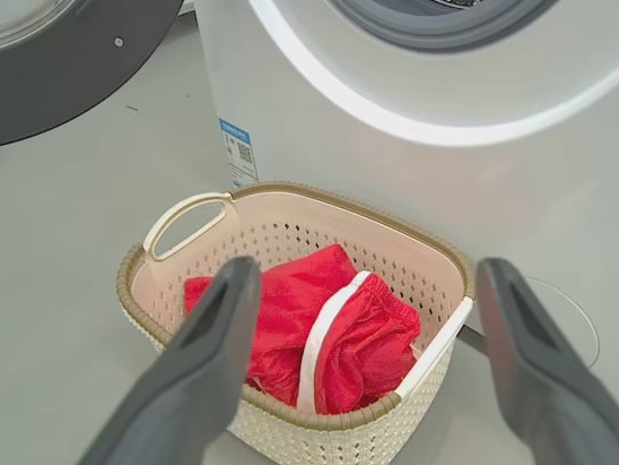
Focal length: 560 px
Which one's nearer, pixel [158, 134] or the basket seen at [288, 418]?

The closer one is the basket seen at [288, 418].

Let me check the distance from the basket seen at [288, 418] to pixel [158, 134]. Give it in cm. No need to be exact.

I'd say 71 centimeters.

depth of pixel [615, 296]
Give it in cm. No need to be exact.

Roughly 41 centimeters from the viewpoint.

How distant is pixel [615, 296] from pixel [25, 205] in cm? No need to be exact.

Around 77 centimeters, point to point.

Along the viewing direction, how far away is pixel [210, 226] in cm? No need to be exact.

It's about 56 centimeters away.

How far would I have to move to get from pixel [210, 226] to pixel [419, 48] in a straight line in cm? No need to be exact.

About 26 centimeters.

